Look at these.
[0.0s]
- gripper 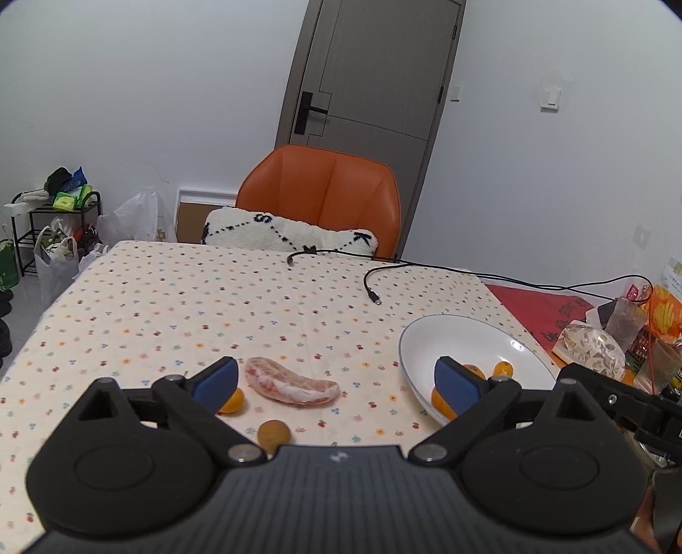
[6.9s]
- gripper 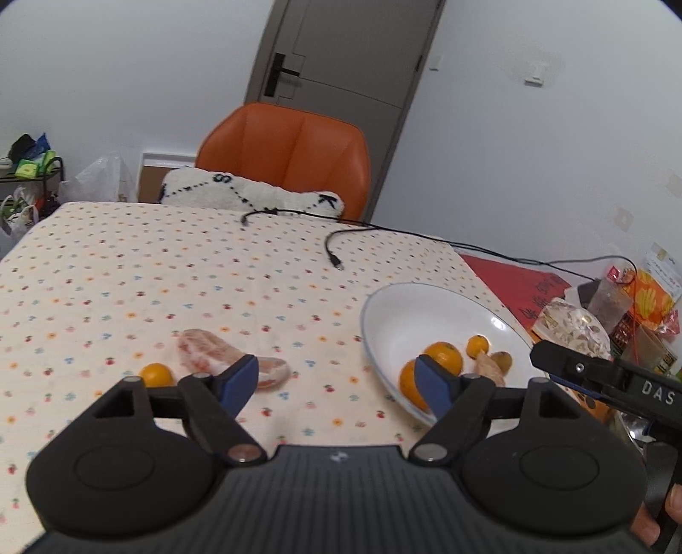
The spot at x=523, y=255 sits 3.1 feet from the camera.
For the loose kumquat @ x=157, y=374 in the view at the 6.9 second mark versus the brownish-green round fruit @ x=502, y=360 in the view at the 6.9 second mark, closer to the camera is the loose kumquat.
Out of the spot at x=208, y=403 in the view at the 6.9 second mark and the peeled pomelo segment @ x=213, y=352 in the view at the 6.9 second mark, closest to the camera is the spot at x=208, y=403 in the view at the 6.9 second mark.
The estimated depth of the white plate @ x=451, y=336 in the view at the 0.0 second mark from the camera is 1.2 feet.
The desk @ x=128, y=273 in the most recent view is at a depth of 0.9 feet.
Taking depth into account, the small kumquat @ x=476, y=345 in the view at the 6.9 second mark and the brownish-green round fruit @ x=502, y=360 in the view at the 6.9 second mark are 0.1 feet apart.
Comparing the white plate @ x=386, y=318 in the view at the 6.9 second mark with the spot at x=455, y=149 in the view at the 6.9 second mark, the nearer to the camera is the white plate @ x=386, y=318 in the view at the 6.9 second mark.
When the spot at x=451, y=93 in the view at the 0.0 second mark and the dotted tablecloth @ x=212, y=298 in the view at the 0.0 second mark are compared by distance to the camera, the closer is the dotted tablecloth @ x=212, y=298 in the view at the 0.0 second mark.
